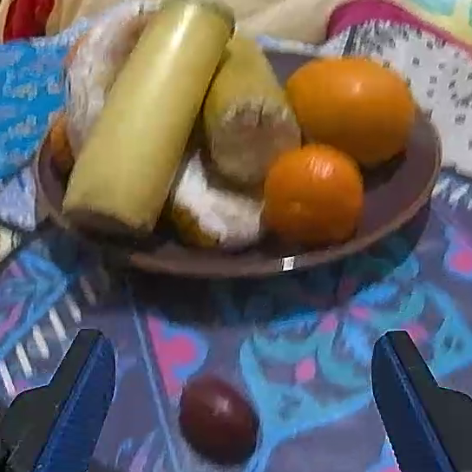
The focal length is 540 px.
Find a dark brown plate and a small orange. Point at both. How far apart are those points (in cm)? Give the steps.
Dark brown plate: at (396, 187), depth ≈ 22.8 cm
Small orange: at (315, 195), depth ≈ 18.2 cm
Difference in the image plane ≈ 4.3 cm
Depth difference = 22.8 − 18.2 = 4.6 cm
Straight-line distance = √(difference in the image plane² + depth difference²) = √(4.3² + 4.6²) = 6.3 cm
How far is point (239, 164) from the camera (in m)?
0.204
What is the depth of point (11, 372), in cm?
17.9
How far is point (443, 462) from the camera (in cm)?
7.2
